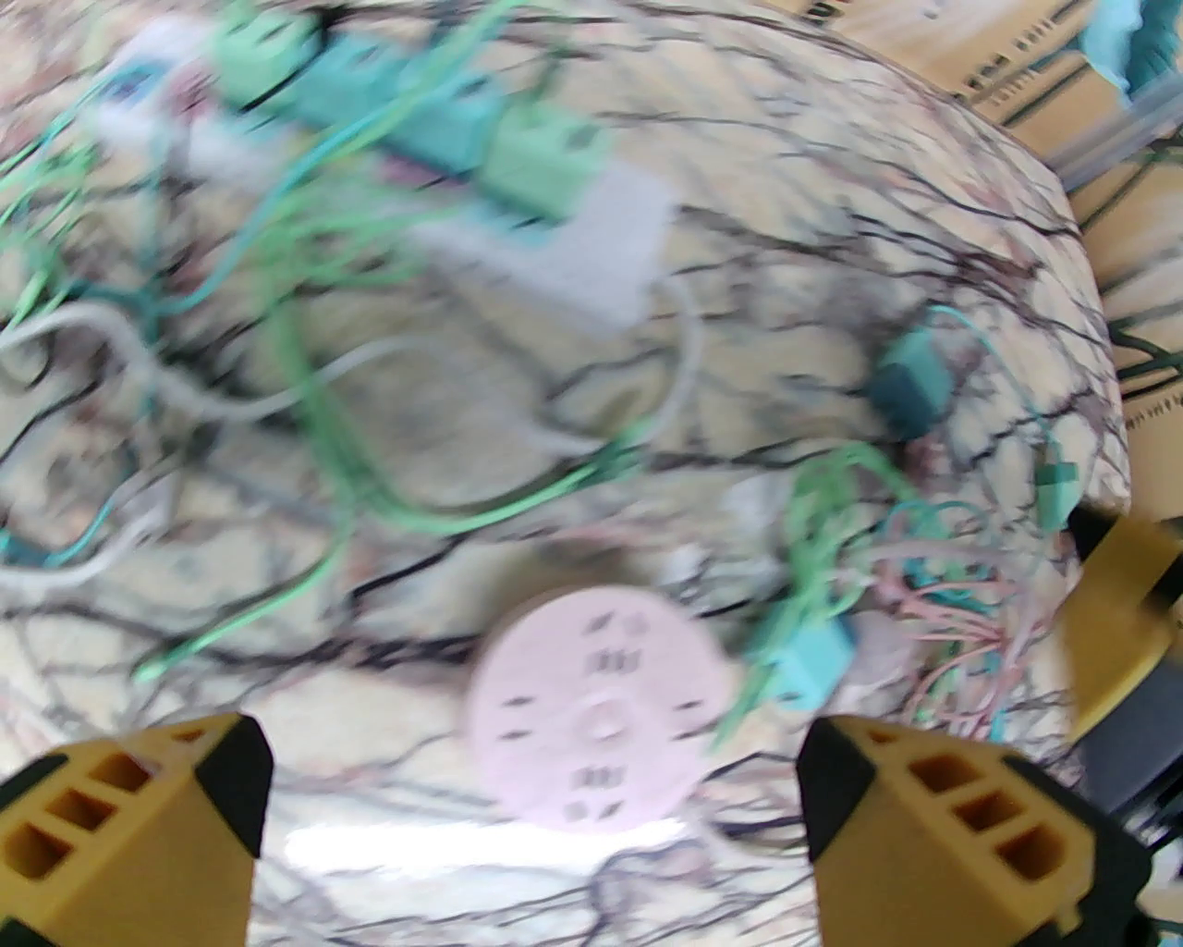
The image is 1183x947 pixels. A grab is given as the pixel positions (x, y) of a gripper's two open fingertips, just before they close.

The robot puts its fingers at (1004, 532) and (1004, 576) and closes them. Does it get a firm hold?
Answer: No

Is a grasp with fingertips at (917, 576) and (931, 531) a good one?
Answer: Yes

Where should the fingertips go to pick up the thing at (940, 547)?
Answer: [[938, 579], [939, 528]]

